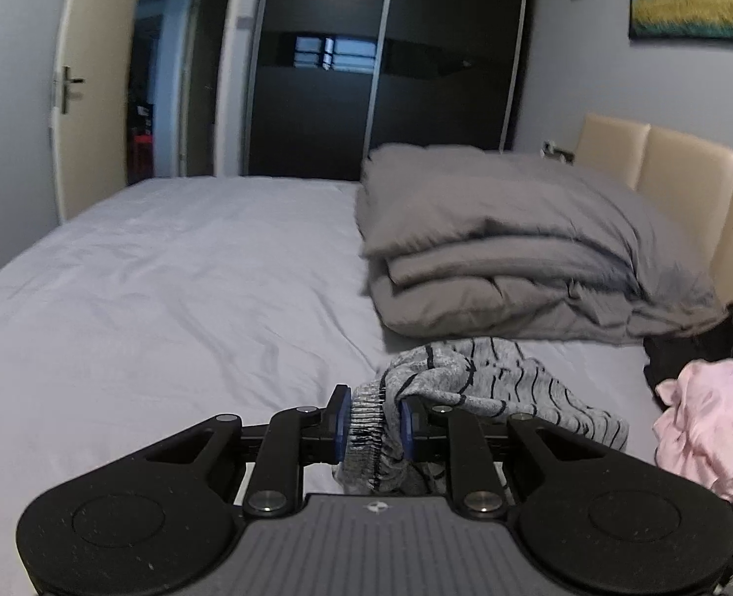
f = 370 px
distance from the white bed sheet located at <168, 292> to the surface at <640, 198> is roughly 121 cm
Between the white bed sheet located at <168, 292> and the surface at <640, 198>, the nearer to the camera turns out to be the white bed sheet located at <168, 292>.
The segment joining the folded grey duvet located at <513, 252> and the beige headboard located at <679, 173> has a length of 99 cm.
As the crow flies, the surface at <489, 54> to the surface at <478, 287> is 225 cm.
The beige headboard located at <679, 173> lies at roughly 88 cm from the camera.
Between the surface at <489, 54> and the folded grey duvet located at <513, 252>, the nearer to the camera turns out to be the folded grey duvet located at <513, 252>.
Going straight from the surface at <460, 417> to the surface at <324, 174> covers 235 cm.
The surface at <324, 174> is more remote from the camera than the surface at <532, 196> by 164 cm.
